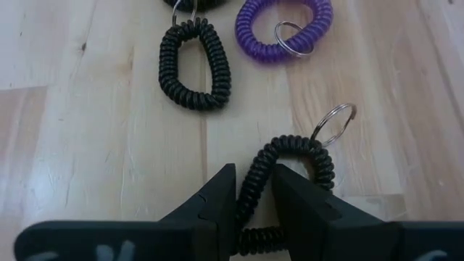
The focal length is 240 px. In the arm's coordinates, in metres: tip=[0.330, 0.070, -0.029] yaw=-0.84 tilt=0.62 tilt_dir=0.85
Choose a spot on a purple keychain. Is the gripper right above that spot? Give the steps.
Purple keychain: at (268, 54)
Where the gripper would land: (255, 172)
Error right in the image ≈ 0.007 m
Error up in the image ≈ 0.049 m
Image right, in the arm's axes = (cos(yaw), sin(yaw)) = (cos(-0.84), sin(-0.84)) = (0.667, -0.745)
Image up, in the arm's axes = (-sin(yaw), cos(yaw)) = (0.745, 0.667)
Move = error right × image right + error up × image up = 0.007 × (0.667, -0.745) + 0.049 × (0.745, 0.667) = (0.041, 0.027) m
Target = tip + move = (0.330, 0.070) + (0.041, 0.027) = (0.371, 0.097) m
Distance to move = √(0.041² + 0.027²) = 0.049 m
Lined up (within 0.02 m)? 0.049 ≥ 0.02, so no
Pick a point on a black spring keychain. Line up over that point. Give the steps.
Black spring keychain: at (197, 101)
Where the gripper would land: (255, 172)
Error right in the image ≈ -0.023 m
Error up in the image ≈ 0.027 m
Image right, in the arm's axes = (cos(yaw), sin(yaw)) = (cos(-0.84), sin(-0.84)) = (0.667, -0.745)
Image up, in the arm's axes = (-sin(yaw), cos(yaw)) = (0.745, 0.667)
Move = error right × image right + error up × image up = -0.023 × (0.667, -0.745) + 0.027 × (0.745, 0.667) = (0.005, 0.035) m
Target = tip + move = (0.330, 0.070) + (0.005, 0.035) = (0.335, 0.105) m
Distance to move = √(0.005² + 0.035²) = 0.035 m
Already lined up (within 0.02 m)? 0.035 ≥ 0.02, so no
